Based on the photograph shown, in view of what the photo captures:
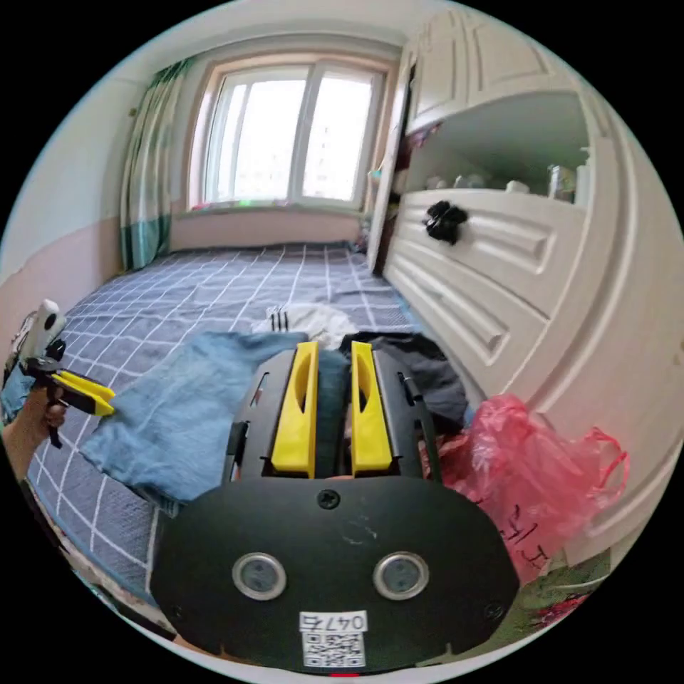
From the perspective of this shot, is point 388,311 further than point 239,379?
Yes

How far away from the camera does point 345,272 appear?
1.281 m

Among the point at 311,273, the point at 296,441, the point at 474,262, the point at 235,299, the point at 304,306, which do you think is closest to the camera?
the point at 296,441

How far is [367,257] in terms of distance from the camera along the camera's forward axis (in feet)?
4.752

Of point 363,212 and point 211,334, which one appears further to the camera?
point 363,212

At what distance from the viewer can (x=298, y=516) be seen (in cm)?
3.9

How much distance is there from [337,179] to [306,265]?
0.959m

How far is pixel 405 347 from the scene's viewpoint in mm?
452

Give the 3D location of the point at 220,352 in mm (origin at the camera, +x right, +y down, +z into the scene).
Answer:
(-221, 13, 319)

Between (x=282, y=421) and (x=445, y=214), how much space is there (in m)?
0.745

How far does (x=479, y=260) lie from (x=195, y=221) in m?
2.115

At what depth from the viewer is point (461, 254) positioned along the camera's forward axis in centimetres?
54.4

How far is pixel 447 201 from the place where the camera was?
0.523 m

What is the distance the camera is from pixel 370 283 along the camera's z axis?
3.792 feet

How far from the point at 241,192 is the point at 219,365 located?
208.8 cm

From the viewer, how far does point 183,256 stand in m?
1.363

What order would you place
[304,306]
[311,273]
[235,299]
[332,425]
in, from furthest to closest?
[311,273]
[235,299]
[304,306]
[332,425]

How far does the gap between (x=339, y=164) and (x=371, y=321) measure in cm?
161.0

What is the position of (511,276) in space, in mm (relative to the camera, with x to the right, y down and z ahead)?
(407, -165, 367)

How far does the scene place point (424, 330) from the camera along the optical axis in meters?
0.772

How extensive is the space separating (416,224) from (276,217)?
124.7 centimetres

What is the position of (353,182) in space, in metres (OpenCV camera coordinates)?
(0.092, -1.481, 1.476)

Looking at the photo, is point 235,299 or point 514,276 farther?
point 235,299
